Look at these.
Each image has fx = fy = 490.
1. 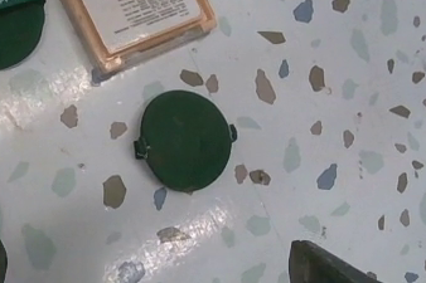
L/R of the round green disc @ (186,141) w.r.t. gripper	right
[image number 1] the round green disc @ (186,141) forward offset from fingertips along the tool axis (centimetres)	10.0
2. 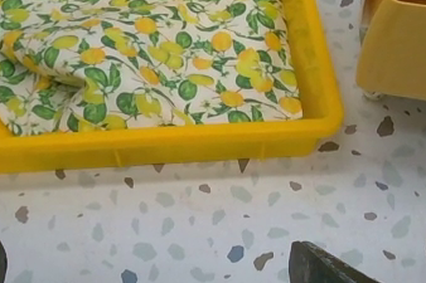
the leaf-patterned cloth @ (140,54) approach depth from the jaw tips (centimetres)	30.4
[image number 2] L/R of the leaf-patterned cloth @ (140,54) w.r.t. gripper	left
